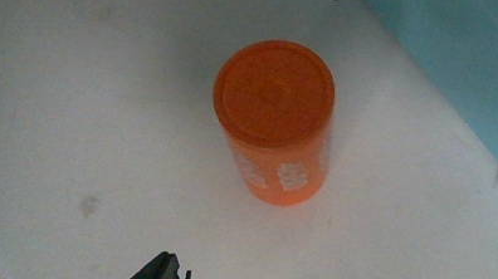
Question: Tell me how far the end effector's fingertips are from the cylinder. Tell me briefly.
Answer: 9.0 centimetres away.

